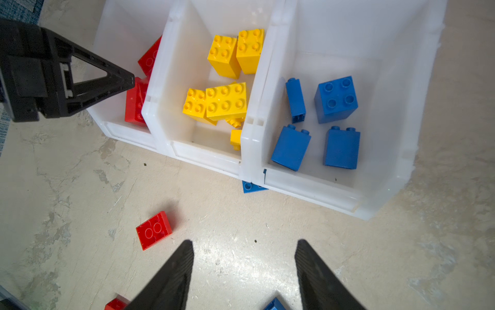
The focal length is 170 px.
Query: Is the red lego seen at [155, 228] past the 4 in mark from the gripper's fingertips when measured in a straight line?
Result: Yep
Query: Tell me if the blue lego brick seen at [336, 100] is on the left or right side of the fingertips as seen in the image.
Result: Right
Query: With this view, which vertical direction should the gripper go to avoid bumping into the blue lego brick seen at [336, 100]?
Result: Down
